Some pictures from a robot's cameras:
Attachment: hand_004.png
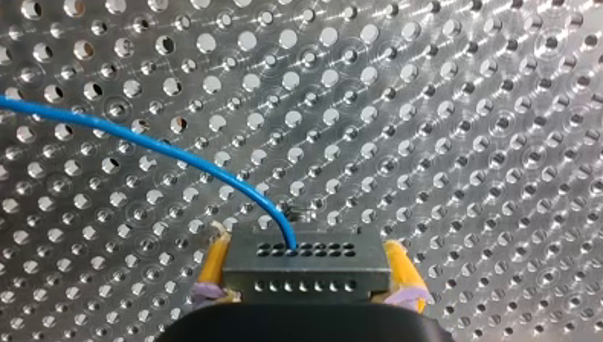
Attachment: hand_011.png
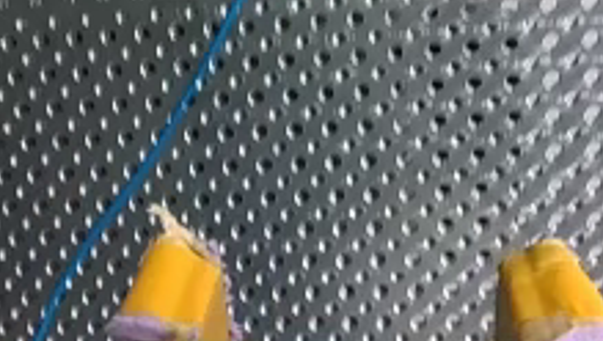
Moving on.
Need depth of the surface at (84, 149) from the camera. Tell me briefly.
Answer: Depth: 490 mm.
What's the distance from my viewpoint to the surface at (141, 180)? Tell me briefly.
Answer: Depth: 485 mm.
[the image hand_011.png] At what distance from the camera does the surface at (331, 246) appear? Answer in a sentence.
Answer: The surface at (331, 246) sits about 476 mm away.
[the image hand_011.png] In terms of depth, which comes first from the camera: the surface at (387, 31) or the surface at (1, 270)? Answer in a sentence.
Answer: That's the surface at (387, 31).
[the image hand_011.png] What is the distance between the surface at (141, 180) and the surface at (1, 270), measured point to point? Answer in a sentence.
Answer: I get 115 mm.
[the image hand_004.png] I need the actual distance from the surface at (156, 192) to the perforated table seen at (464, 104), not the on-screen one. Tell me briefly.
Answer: Around 173 mm.
